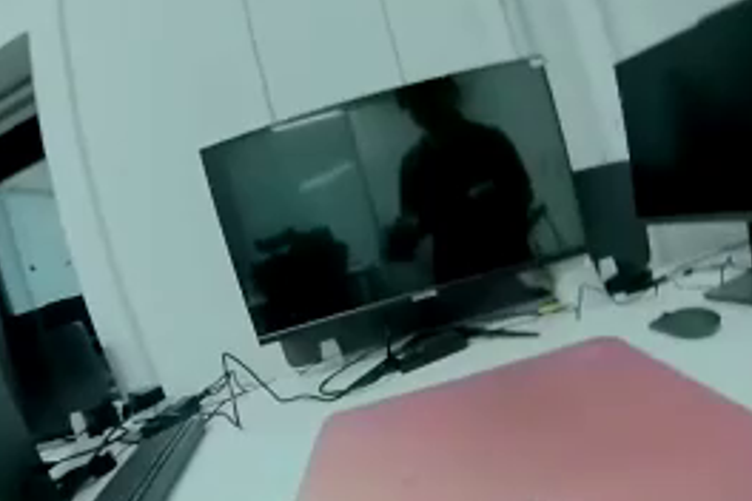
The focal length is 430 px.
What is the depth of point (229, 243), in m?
0.713
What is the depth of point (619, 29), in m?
0.848
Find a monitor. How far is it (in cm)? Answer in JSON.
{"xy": [385, 200], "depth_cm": 70.8}
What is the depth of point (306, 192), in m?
0.702
